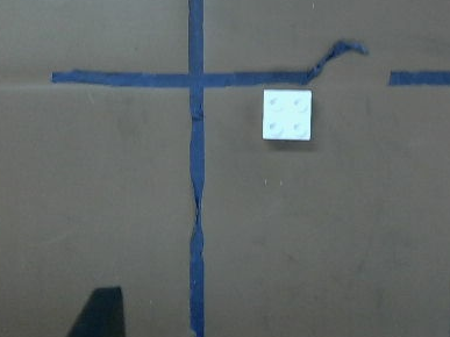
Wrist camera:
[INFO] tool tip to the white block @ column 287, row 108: 8.0 inches
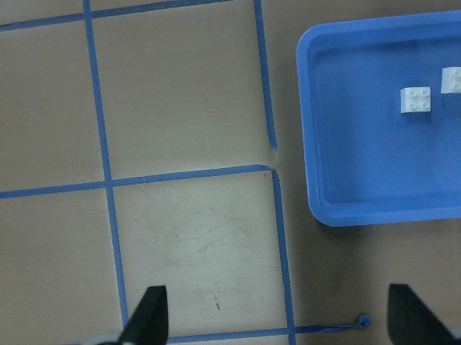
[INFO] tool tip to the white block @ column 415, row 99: 15.6 inches
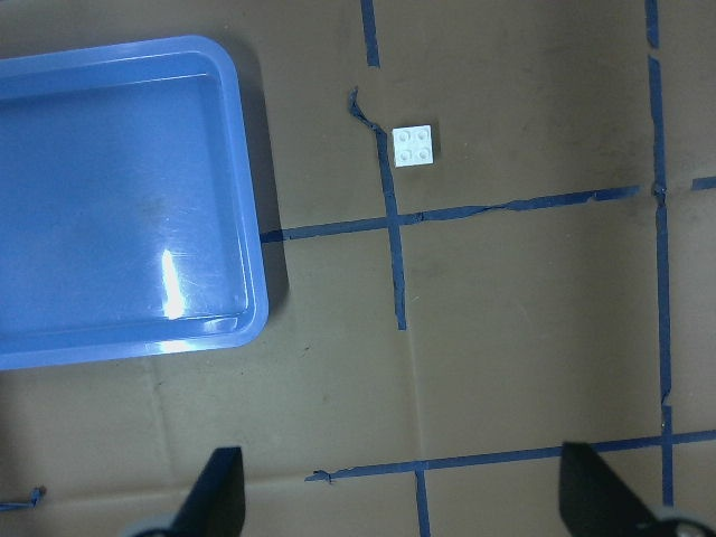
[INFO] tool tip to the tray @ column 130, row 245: 15.6 inches
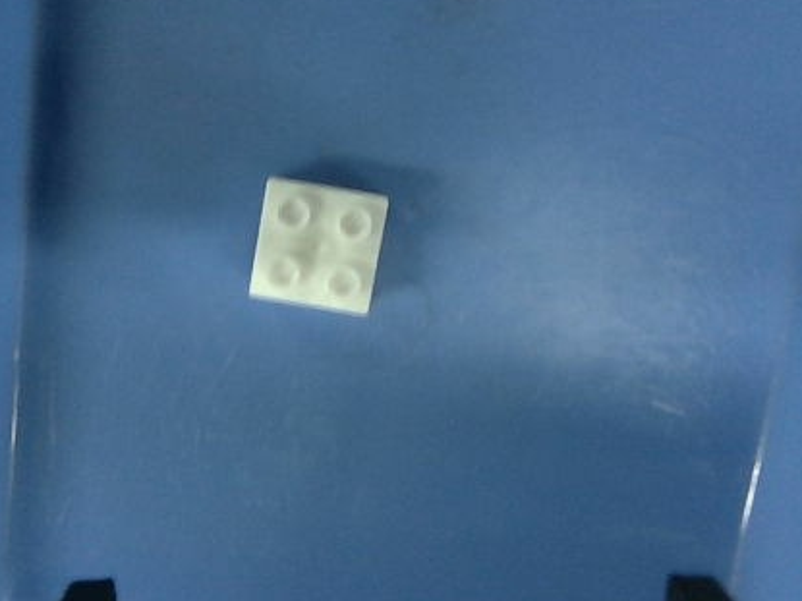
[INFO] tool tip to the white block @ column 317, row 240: 4.0 inches
